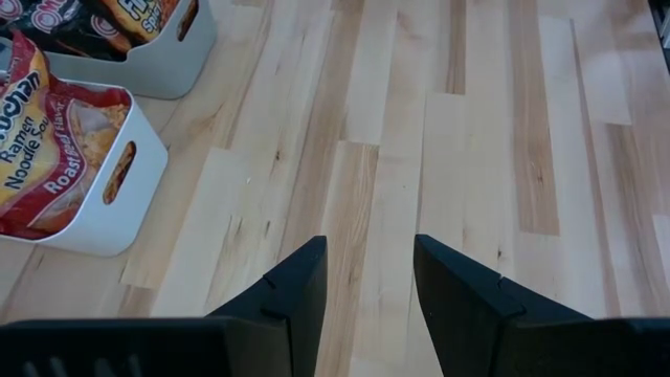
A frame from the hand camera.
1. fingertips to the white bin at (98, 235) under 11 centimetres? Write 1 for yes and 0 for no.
0
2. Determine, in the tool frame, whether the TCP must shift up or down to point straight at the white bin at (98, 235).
down
